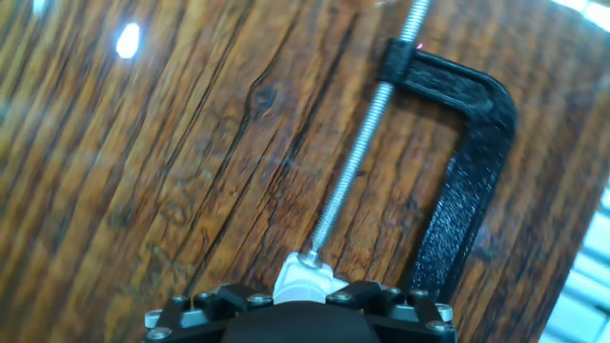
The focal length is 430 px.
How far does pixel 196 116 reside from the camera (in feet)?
1.318

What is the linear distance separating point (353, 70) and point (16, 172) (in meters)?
0.329

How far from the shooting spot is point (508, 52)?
1.280 ft

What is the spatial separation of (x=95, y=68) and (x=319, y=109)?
212mm

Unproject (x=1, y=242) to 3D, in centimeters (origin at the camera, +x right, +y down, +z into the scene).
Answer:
(-29.1, 7.1, 40.9)

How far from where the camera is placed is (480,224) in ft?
1.254

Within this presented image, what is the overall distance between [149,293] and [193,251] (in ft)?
0.193

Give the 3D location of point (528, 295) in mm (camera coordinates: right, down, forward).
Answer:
(202, 117, 396)

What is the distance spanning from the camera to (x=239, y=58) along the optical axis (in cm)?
39.9

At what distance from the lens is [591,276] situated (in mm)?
394

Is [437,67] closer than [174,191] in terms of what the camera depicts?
Yes

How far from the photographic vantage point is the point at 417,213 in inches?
15.63

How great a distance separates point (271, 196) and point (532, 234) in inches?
9.49

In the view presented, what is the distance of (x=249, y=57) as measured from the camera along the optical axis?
0.399 m

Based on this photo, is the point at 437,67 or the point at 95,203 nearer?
the point at 437,67

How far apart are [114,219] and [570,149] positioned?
42.4 cm

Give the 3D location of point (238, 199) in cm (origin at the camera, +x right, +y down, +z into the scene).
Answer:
(-6.5, 3.0, 40.3)

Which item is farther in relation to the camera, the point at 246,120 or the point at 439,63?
the point at 246,120

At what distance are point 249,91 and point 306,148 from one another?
0.074 metres

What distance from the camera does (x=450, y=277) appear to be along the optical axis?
38.4 cm

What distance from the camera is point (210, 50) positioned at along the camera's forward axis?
400 millimetres
